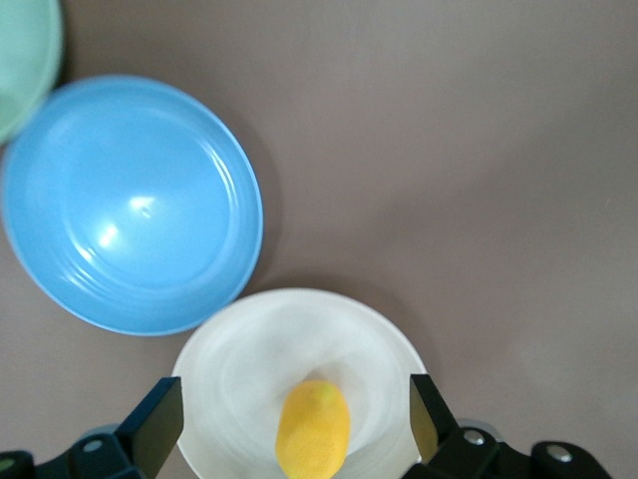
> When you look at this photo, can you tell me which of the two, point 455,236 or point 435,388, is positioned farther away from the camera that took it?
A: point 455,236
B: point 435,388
A: point 455,236
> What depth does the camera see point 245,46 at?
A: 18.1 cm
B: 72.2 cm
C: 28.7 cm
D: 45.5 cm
C: 28.7 cm
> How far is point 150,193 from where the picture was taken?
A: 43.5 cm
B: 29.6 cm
B: 29.6 cm
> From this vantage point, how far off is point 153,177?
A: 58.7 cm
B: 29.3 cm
B: 29.3 cm
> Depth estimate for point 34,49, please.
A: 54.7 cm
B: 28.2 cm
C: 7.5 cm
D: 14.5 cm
B: 28.2 cm
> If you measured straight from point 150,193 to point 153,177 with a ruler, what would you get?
1.3 cm
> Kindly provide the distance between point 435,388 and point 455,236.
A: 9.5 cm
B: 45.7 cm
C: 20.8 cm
C: 20.8 cm
